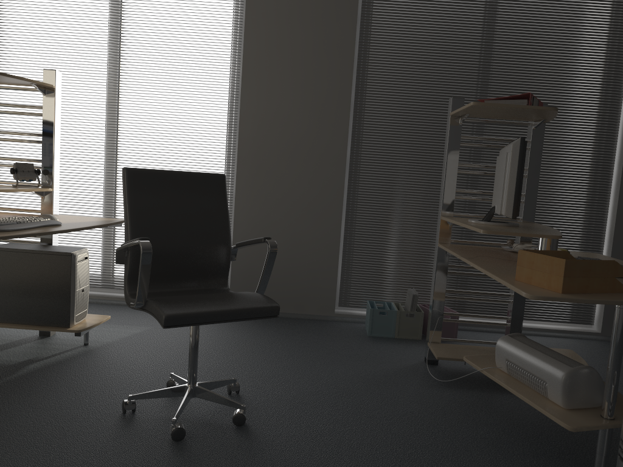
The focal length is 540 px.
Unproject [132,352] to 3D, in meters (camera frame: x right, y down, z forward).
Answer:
(-1.02, 0.68, 3.06)

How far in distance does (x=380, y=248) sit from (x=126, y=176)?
2192 millimetres

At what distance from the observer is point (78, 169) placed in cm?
417

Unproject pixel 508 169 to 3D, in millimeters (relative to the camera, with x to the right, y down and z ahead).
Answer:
(902, -293, 2465)

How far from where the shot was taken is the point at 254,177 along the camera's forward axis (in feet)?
13.0

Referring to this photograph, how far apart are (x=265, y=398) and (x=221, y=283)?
0.58 meters

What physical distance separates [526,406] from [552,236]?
0.95m

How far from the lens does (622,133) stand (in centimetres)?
395

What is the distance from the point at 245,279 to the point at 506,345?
2.20 m

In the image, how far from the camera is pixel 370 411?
8.20 ft

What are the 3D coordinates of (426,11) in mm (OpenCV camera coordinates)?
(832, -1600, 3892)

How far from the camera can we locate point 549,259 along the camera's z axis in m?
1.87

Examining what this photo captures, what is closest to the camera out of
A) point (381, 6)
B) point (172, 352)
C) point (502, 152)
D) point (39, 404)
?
point (39, 404)

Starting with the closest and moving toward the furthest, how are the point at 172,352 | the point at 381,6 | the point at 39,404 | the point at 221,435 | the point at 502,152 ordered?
1. the point at 221,435
2. the point at 39,404
3. the point at 502,152
4. the point at 172,352
5. the point at 381,6

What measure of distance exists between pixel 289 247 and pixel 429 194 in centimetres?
112

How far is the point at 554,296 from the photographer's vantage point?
176 cm

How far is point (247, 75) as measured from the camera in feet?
12.8

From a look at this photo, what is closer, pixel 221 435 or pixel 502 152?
pixel 221 435

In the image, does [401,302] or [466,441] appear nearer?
[466,441]

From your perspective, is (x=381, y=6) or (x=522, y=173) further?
(x=381, y=6)

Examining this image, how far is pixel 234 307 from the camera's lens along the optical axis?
2.10m

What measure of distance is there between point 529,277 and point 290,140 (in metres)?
2.34

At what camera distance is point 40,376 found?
263cm
